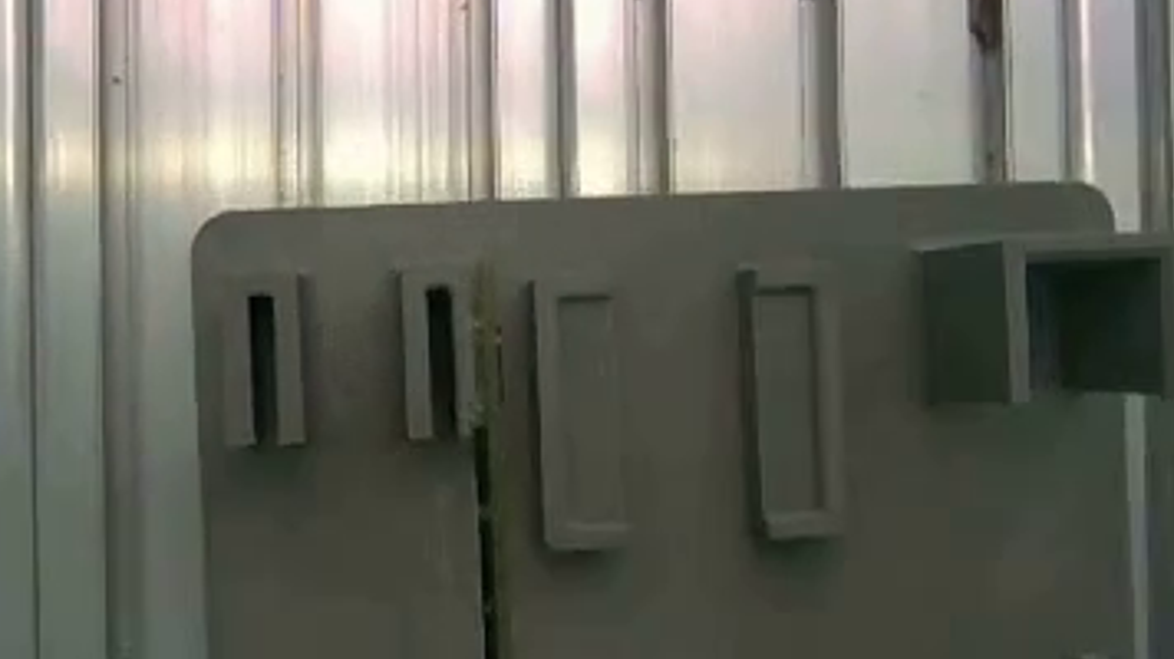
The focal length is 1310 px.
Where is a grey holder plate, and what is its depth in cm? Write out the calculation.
Location: (786, 545)
Edge pixels: (209, 618), (1129, 585)
Apparent span = sqrt((1129 - 209)^2 + (618 - 585)^2) = 921 px
Physical span ≈ 20.4 cm
Distance = focal length * physical span / apparent span = 1310 * 20.4 / 921 = 29.0 cm
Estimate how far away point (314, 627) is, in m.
0.283
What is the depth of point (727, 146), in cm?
29.6
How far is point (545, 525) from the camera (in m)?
0.275
